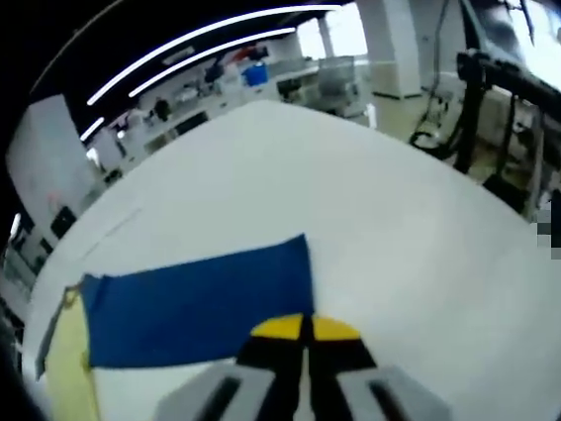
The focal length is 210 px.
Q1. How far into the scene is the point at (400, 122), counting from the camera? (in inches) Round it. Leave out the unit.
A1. 85

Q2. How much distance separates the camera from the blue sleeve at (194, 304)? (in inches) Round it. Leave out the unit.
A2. 6

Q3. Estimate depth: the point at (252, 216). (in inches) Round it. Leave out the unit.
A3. 9

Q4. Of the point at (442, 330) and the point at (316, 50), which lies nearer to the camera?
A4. point at (442, 330)

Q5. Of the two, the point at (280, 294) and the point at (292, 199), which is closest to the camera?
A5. point at (280, 294)

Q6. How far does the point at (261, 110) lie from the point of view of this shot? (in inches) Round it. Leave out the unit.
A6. 27

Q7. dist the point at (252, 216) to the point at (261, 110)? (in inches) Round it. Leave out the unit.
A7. 23

